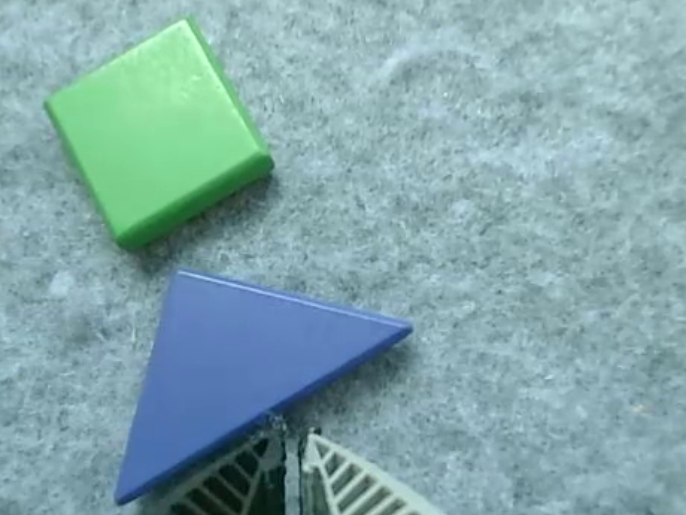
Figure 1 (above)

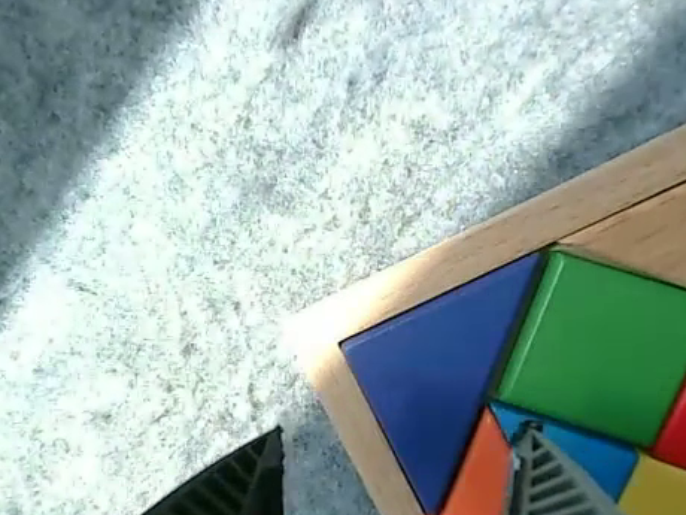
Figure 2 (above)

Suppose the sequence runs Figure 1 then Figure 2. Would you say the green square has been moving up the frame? no
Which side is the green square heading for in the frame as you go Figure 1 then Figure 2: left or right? right
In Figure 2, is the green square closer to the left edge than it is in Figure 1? no
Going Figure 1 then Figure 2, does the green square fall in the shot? yes
